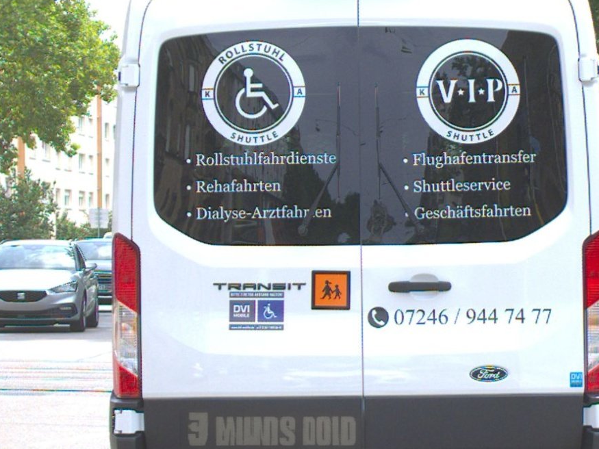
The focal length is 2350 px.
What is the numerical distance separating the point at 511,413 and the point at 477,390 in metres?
0.15

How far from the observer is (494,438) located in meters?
8.57

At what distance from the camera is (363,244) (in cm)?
866

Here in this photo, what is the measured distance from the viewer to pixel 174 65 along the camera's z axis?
346 inches

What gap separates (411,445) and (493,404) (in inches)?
13.1

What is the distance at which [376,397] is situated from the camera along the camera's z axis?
8538mm

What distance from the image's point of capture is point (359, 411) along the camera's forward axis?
8512 millimetres

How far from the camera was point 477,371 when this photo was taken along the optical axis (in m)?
8.52

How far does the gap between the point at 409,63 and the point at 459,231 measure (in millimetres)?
635

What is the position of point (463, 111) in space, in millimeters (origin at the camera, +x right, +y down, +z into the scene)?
(600, -409, 8558)

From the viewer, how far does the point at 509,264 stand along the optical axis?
28.2ft

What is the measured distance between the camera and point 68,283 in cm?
3575

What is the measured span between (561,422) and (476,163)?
38.8 inches

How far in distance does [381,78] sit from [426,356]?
1035mm

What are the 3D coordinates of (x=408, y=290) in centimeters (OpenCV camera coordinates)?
(40, 24, 868)

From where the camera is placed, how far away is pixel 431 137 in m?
8.73

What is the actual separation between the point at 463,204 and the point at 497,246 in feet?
0.66

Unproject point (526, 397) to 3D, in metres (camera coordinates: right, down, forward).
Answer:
(0.83, 0.63, 8.53)
